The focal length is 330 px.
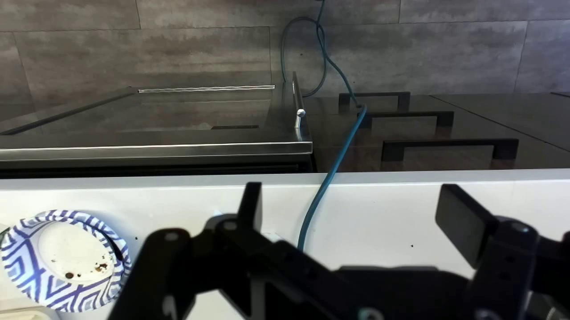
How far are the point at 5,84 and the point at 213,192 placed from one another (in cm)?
135.3

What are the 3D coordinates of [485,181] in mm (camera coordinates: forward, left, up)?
(436, -264, -27)

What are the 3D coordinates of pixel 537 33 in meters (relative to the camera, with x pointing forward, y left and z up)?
(1.263, -0.964, 0.497)

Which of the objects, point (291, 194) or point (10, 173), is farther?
point (10, 173)

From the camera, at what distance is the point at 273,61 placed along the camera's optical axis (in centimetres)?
125.8

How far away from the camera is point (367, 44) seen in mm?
1248

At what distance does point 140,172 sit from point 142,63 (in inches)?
35.71

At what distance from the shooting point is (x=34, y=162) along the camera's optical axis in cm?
51.2

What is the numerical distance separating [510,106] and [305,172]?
2.855 feet

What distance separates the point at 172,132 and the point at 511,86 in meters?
1.384

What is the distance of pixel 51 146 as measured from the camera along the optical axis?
20.73 inches

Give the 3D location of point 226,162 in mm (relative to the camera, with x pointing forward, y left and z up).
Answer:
(504, 94, -2)

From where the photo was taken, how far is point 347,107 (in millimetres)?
1024

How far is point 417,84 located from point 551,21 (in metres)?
0.536

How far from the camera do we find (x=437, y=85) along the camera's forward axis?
1.319 m

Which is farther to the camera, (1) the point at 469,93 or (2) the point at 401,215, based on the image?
(1) the point at 469,93

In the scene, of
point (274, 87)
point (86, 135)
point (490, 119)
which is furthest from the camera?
point (274, 87)

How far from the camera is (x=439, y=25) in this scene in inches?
48.60

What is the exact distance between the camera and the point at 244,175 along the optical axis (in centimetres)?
45.7

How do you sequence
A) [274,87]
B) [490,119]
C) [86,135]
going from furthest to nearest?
1. [274,87]
2. [490,119]
3. [86,135]

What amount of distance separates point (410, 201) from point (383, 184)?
0.047 meters

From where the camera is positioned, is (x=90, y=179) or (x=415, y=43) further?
(x=415, y=43)

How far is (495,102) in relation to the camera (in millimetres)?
1088
